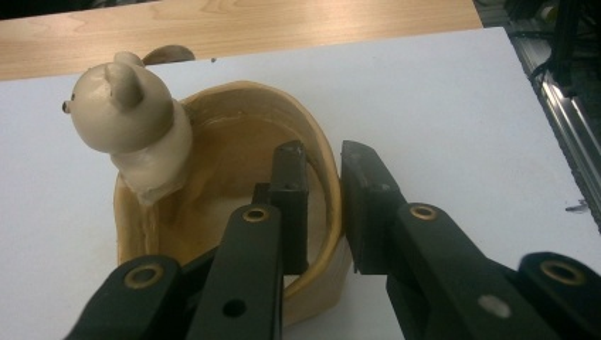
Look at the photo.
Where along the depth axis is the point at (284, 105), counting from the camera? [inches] About 3.6 in
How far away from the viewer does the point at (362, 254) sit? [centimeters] About 8.0 cm
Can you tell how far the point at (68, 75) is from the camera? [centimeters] About 22.4 cm
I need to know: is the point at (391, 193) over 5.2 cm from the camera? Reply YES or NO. YES
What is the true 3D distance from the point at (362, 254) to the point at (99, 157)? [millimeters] About 181 mm
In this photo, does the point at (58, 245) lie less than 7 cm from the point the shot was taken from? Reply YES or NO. NO
